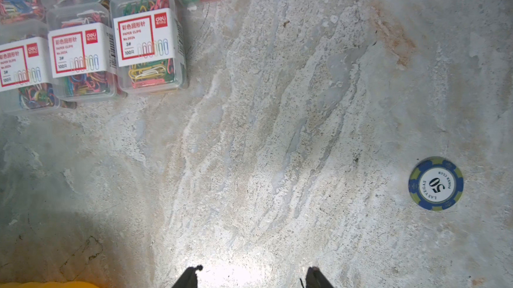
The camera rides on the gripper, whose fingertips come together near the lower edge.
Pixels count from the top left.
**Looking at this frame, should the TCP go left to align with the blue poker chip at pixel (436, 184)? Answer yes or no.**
no

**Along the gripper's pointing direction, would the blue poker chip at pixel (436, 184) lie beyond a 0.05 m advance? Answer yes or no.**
yes

